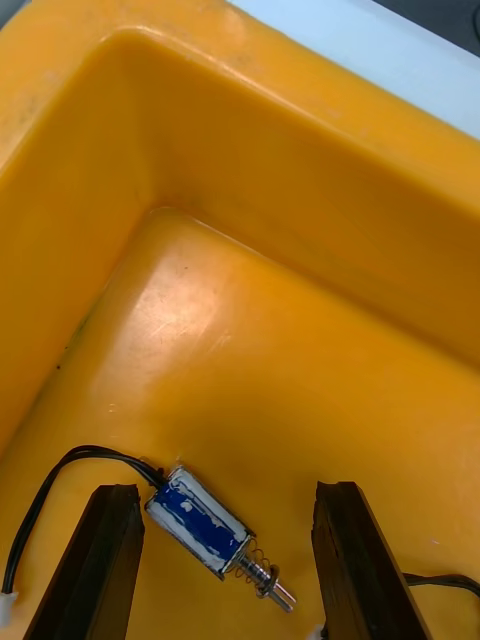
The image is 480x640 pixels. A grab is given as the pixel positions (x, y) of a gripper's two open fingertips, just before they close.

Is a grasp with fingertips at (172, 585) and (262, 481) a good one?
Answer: Yes

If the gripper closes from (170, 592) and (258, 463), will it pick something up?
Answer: Yes

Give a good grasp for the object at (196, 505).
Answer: [[177, 585], [260, 482]]

